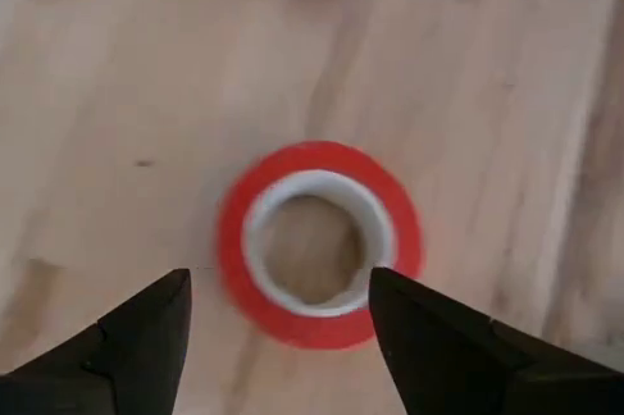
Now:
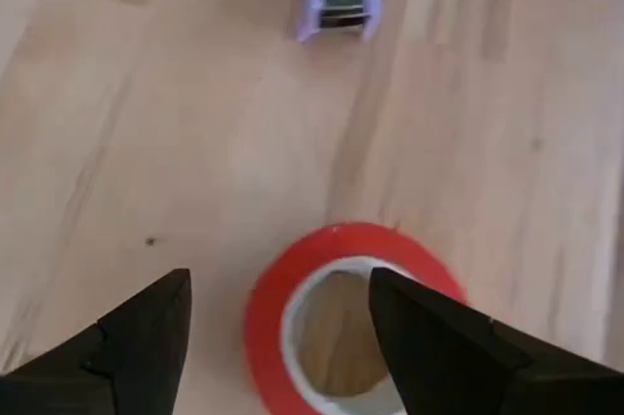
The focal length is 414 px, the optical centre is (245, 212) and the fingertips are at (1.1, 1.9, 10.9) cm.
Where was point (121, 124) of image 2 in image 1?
[119, 58]
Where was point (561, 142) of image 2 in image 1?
[531, 87]
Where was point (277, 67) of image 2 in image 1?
[265, 8]
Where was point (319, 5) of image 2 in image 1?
out of view
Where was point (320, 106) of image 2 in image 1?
[303, 44]
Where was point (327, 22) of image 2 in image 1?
out of view
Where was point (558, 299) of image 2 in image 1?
[515, 228]
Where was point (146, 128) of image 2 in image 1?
[142, 62]
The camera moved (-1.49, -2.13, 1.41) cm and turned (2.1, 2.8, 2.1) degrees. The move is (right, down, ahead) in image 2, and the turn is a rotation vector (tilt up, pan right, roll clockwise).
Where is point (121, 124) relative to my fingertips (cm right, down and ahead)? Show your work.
In image 1: (119, 58)
Lens distortion: small
With the camera's turn undone = (119, 58) rotated by (-2.1, -2.8, -2.1) degrees = (93, 78)
Shift in y = 78 - 124 = -46 px
Pixels from centre = 78 - 212 = -134 px
Depth = (focal length × move down - pixels from centre × move ahead) / shift = (414 × (-2.13) - (-134) × 1.41) / (-46) = (-881.82 - (-188.94)) / (-46) = -692.88 / (-46) = 15.1 cm
Right of the camera = (x - centre x) × depth / focal length = (121 - 245) × 15.1 / 414 = -4.5 cm
Down from the camera = (y - centre y) × depth / focal length = (124 - 212) × 15.1 / 414 = -3.2 cm
From the fingertips = (right, down, depth) - fingertips = (-4.5, -3.2, 15.1) - (1.1, 1.9, 10.9) = (-5.6, -5.1, 4.2) cm
Between the fingers? no
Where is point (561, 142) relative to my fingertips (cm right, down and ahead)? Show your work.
In image 1: (531, 87)
Lens distortion: small
With the camera's turn undone = (531, 87) rotated by (-2.1, -2.8, -2.1) degrees = (495, 97)
Shift in x = 495 - 561 = -66 px
Pixels from centre = 495 - 245 = 250 px
Depth = (focal length × move right - pixels from centre × move ahead) / shift = (414 × (-1.49) - 250 × 1.41) / (-66) = (-616.86 - 352.5) / (-66) = -969.36 / (-66) = 14.7 cm
Right of the camera ≈ 11.4 cm
Down from the camera ≈ -2.5 cm
From the fingertips = (right, down, depth) - fingertips = (11.4, -2.5, 14.7) - (1.1, 1.9, 10.9) = (10.3, -4.4, 3.8) cm
Between the fingers? no
